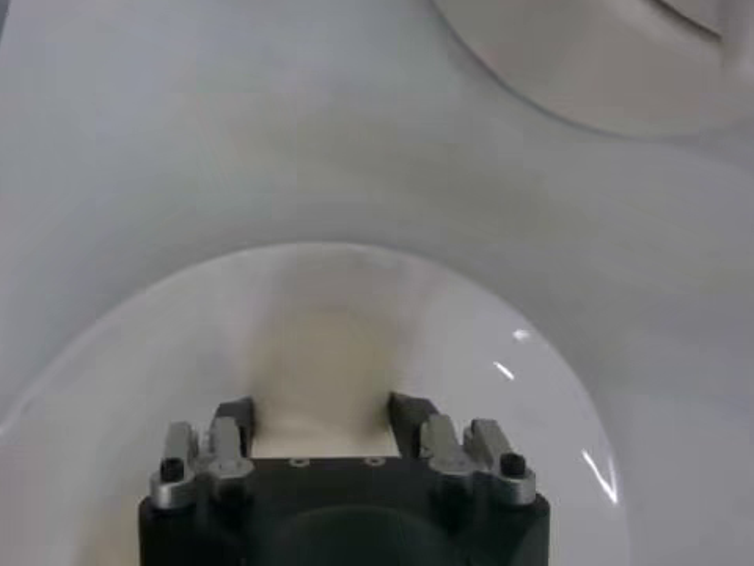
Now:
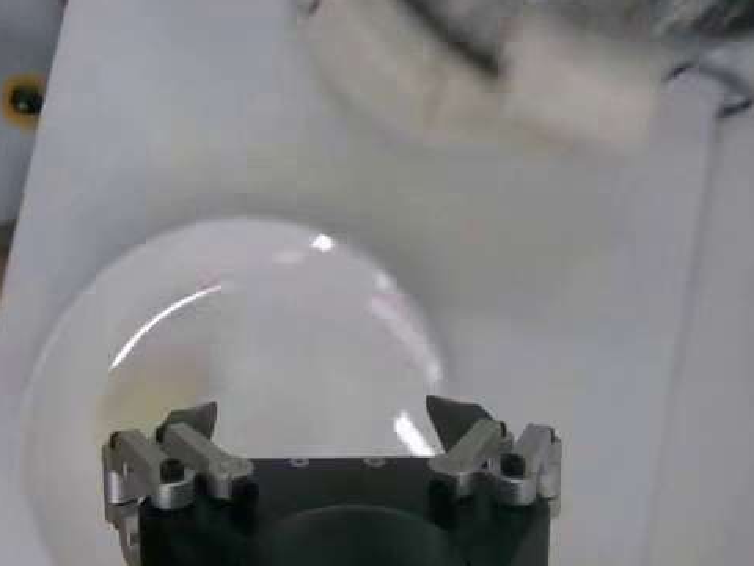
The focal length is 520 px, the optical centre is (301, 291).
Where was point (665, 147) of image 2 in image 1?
out of view
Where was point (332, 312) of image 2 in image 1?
[451, 390]
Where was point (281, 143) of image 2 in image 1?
[374, 122]
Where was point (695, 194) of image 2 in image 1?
out of view
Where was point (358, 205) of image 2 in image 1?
[490, 220]
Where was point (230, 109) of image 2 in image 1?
[295, 66]
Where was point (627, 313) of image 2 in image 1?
out of view
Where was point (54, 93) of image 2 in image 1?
[16, 34]
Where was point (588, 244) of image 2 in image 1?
out of view
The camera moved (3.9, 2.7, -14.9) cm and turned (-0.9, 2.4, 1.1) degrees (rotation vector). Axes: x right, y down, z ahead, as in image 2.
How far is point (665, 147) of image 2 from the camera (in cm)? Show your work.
In image 1: out of view, so can't triangulate
Depth ~ 48.6 cm
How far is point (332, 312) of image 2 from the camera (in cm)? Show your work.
In image 1: (451, 390)
Lens distortion: small
Without the rotation = (451, 390) rotated by (0.9, -2.4, -1.1) degrees = (429, 378)
Disparity in x = 429 - 332 = 97 px
Pixels from centre = 429 - 301 = 128 px
Depth = (focal length * move right - pixels from centre * move ahead) / disparity = (520 * 3.9 - 128 * (-14.9)) / 97 = (2028 - (-1907.2)) / 97 = 3935.2 / 97 = 40.6 cm
